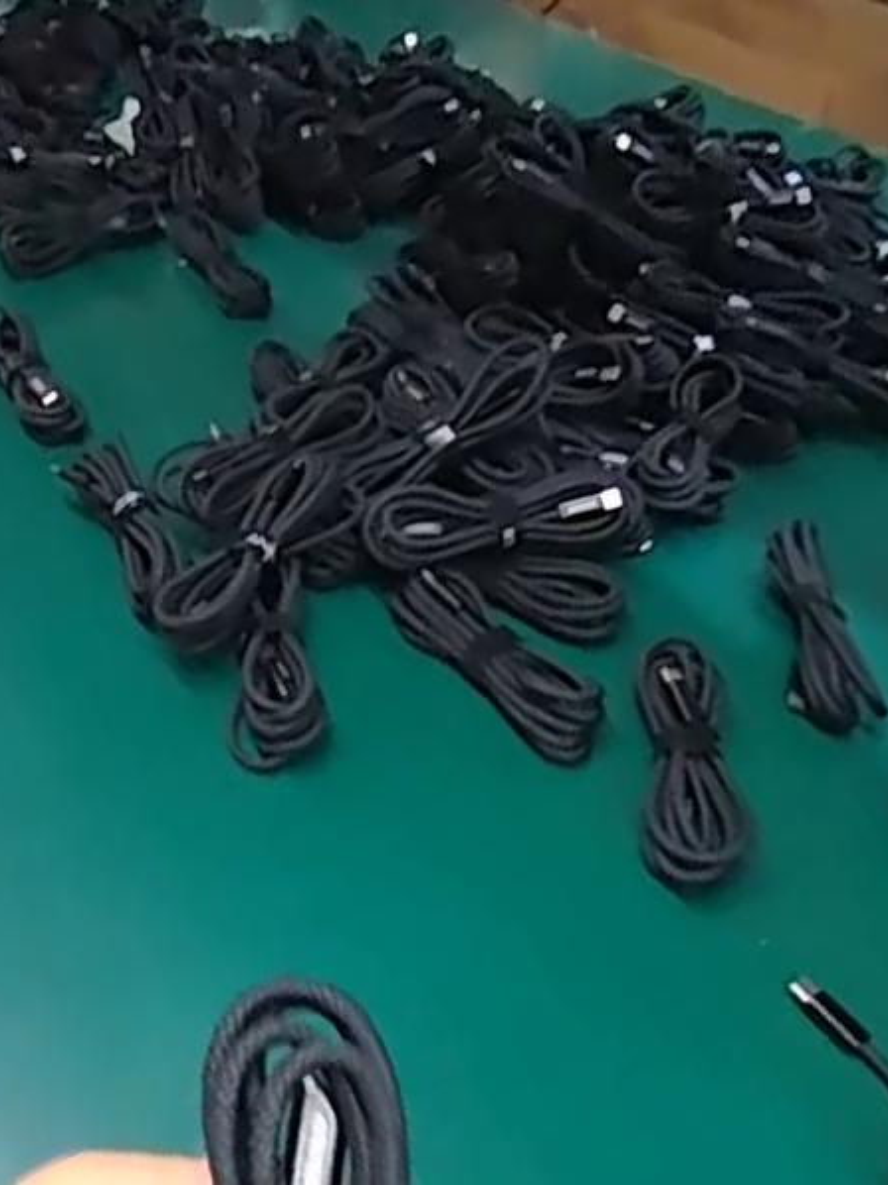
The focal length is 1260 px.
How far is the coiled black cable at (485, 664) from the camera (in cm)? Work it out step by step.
Edges: (399, 583), (594, 743)
Real size: about 10.1 cm
Size in pixels = sqrt((594 - 399)^2 + (743 - 583)^2) = 252 px
Distance = focal length * real size / size in pixels = 1260 * 10.1 / 252 = 50.5 cm
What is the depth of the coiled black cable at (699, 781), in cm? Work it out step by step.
Edges: (687, 639), (698, 893)
Real size: about 9.3 cm
Size in pixels = sqrt((698 - 687)^2 + (893 - 639)^2) = 254 px
Distance = focal length * real size / size in pixels = 1260 * 9.3 / 254 = 46.1 cm
